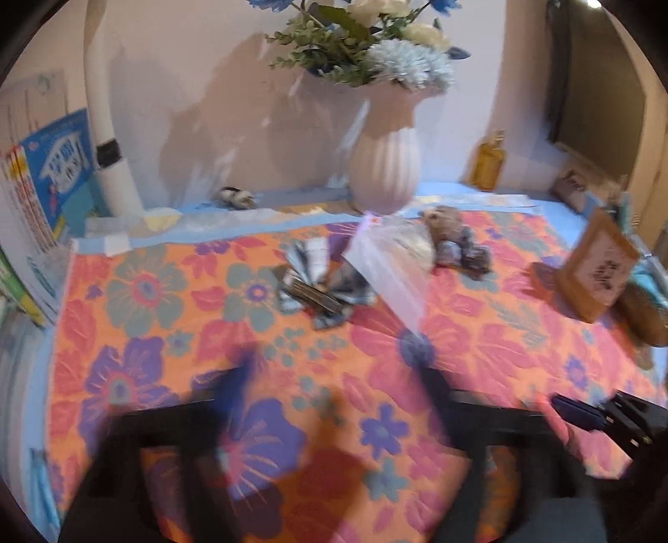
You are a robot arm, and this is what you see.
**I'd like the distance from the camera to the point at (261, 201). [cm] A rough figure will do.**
34

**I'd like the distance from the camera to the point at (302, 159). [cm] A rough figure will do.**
35

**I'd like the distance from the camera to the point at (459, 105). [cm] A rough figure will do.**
32

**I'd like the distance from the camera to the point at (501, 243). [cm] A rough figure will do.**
29

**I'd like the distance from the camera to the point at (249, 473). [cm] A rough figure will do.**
11

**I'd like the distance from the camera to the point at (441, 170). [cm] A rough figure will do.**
42

